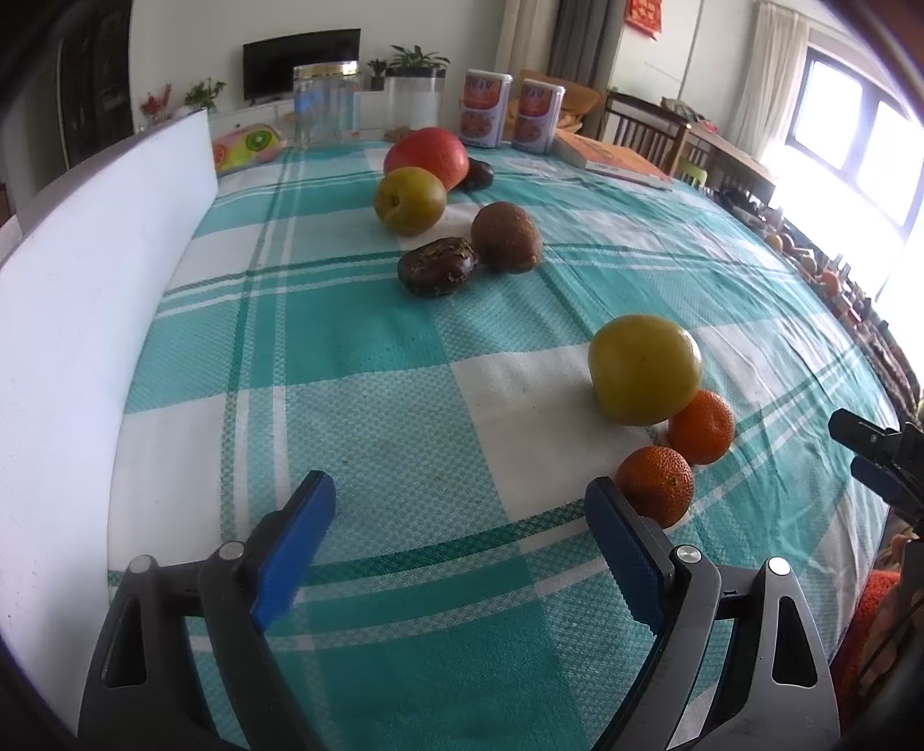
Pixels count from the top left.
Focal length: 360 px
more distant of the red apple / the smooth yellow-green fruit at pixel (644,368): red apple
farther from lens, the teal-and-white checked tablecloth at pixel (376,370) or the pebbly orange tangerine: teal-and-white checked tablecloth
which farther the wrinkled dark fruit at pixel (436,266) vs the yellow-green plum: yellow-green plum
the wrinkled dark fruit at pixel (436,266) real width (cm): 4.0
